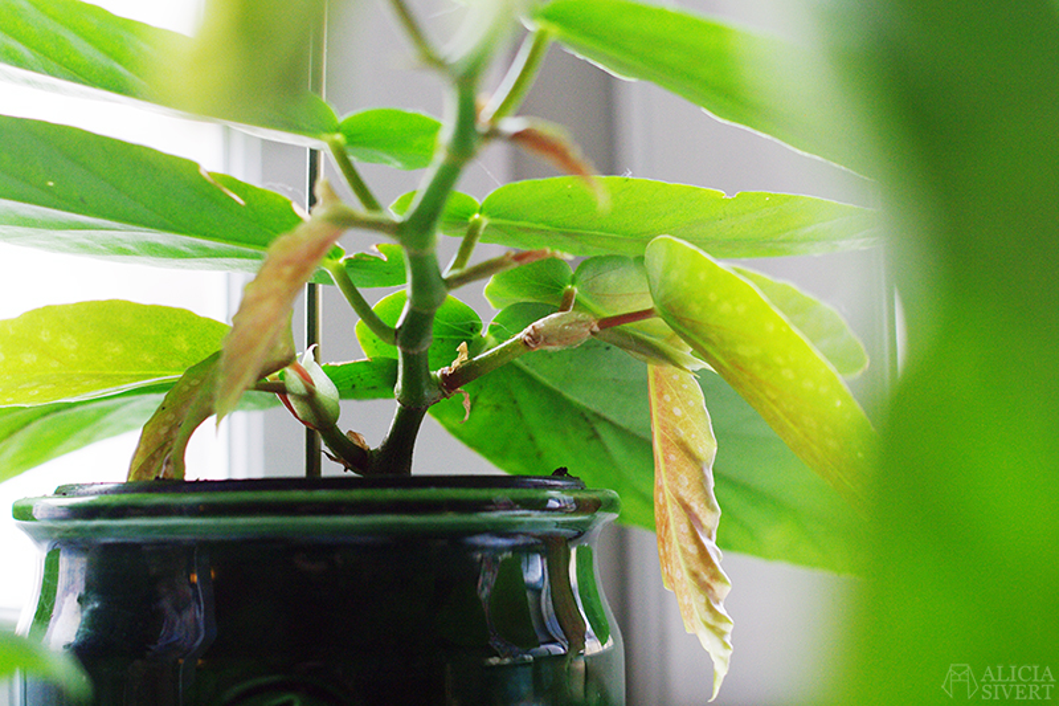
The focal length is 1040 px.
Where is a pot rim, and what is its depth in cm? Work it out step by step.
Location: (314, 507)
Endpoints: (12, 513), (616, 502)
Span in the image = sqrt((616 - 12)^2 + (513 - 502)^2) = 604 px
Real span: about 13.8 cm
Depth = focal length * real span / span in the image = 1040 * 13.8 / 604 = 23.8 cm
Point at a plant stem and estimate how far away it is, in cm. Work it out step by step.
Location: (425, 285)
Endpoints: (393, 472), (465, 74)
Span in the image = sqrt((465 - 393)^2 + (472 - 74)^2) = 404 px
Real span: about 9.5 cm
Depth = focal length * real span / span in the image = 1040 * 9.5 / 404 = 24.5 cm
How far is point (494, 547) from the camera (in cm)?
24.8
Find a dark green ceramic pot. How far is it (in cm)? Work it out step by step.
Location: (327, 594)
Endpoints: (41, 588), (602, 599)
Span in the image = sqrt((602 - 41)^2 + (599 - 588)^2) = 561 px
Real span: about 12.8 cm
Depth = focal length * real span / span in the image = 1040 * 12.8 / 561 = 23.7 cm
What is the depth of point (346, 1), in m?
0.159
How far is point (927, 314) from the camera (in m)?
0.107
